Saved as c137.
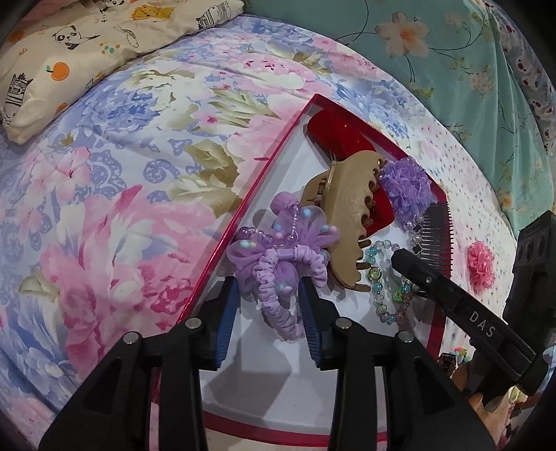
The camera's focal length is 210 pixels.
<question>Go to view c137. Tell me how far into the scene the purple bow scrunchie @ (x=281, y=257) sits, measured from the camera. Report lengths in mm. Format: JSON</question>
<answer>{"estimate_mm": 113}</answer>
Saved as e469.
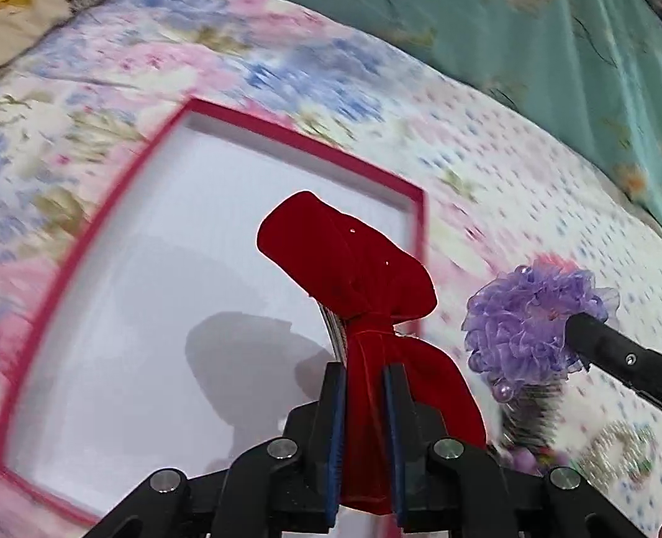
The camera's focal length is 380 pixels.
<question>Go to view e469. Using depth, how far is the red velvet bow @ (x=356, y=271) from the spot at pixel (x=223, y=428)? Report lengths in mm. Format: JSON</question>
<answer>{"estimate_mm": 116}</answer>
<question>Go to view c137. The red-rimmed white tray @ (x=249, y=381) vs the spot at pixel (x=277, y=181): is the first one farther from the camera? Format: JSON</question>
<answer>{"estimate": false}</answer>
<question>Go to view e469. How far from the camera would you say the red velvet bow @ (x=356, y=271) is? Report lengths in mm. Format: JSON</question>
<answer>{"estimate_mm": 148}</answer>
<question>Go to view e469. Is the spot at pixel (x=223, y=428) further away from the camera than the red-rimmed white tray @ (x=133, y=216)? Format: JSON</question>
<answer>{"estimate": false}</answer>
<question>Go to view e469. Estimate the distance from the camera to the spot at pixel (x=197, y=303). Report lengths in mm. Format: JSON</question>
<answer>{"estimate_mm": 221}</answer>
